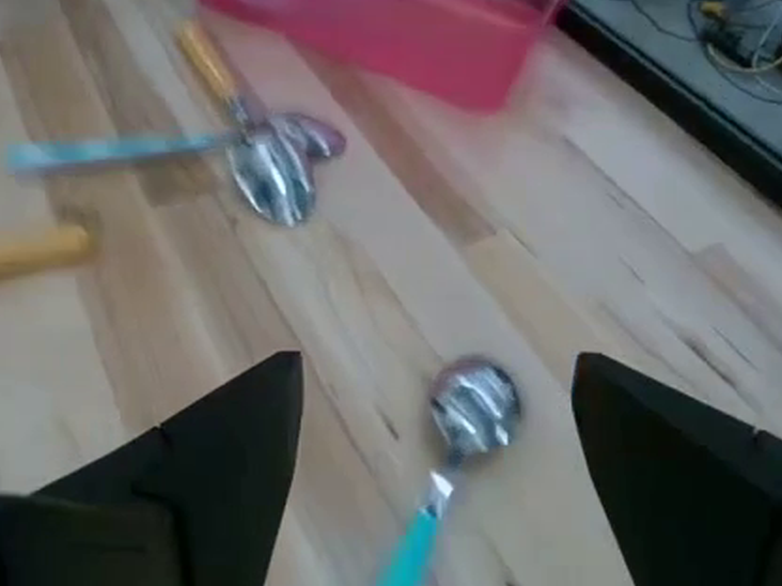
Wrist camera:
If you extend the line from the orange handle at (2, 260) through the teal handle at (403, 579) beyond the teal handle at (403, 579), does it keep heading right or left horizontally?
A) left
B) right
B
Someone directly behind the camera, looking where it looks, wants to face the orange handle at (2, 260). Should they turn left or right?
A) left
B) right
A
